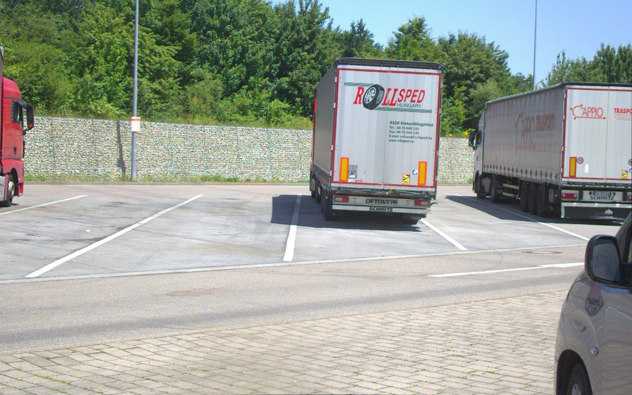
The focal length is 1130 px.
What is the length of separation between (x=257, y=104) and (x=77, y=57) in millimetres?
9462

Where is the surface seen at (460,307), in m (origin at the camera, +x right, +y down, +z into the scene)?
(1.48, 1.15, 11.38)

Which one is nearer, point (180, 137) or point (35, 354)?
point (35, 354)

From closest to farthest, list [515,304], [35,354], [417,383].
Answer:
1. [417,383]
2. [35,354]
3. [515,304]

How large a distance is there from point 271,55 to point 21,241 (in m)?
38.3

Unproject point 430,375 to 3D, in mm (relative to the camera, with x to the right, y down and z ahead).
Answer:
(820, 1269, 7929)

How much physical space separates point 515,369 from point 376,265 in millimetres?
10418

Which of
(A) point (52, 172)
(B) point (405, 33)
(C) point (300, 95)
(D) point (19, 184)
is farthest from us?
(B) point (405, 33)

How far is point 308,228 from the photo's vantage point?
26.3 metres

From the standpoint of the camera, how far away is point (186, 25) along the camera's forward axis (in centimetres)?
5563

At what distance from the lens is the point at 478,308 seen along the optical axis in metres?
11.4

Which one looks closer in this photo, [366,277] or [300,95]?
[366,277]

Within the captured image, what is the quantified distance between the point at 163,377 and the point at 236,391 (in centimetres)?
59

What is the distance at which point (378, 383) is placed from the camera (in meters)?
7.59

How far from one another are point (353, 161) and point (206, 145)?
1001 inches

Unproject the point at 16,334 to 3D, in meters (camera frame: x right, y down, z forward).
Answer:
(-2.63, 1.24, 9.97)

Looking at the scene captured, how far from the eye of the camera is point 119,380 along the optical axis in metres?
7.30

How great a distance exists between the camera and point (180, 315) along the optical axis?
11.4 meters

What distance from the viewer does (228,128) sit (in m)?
52.5

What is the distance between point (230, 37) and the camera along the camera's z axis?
188ft

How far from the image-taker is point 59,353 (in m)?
8.17

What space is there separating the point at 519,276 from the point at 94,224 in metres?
11.4

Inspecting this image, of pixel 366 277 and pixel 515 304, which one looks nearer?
pixel 515 304
